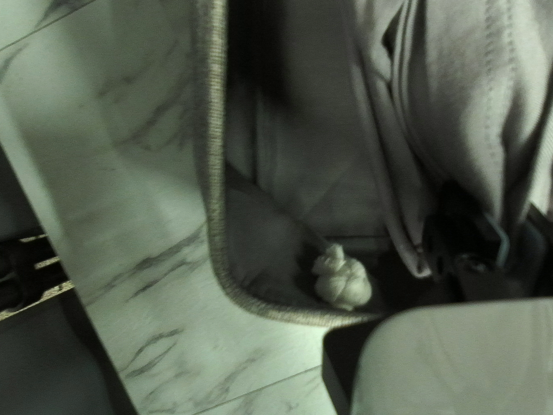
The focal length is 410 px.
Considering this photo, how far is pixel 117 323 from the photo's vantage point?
0.333 m

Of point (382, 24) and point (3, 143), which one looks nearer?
point (382, 24)

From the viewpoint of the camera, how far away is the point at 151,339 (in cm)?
33.0

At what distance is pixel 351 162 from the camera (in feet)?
0.898

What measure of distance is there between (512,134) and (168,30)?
256 millimetres

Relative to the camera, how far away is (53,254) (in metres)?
0.343

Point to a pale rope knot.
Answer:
(342, 281)

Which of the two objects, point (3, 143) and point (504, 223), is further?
point (3, 143)

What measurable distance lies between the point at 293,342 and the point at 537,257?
22.8 centimetres

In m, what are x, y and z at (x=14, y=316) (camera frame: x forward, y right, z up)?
(0.316, -0.190, -0.080)

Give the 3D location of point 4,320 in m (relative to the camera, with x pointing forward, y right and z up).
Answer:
(0.309, -0.192, -0.080)

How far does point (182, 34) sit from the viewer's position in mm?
309

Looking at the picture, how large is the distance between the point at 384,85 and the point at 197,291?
22.8 centimetres

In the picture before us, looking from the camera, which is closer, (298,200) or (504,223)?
(504,223)

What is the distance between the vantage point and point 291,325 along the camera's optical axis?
1.035ft

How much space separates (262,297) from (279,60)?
162 millimetres

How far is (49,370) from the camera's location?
32.3cm

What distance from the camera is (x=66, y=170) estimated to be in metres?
0.331
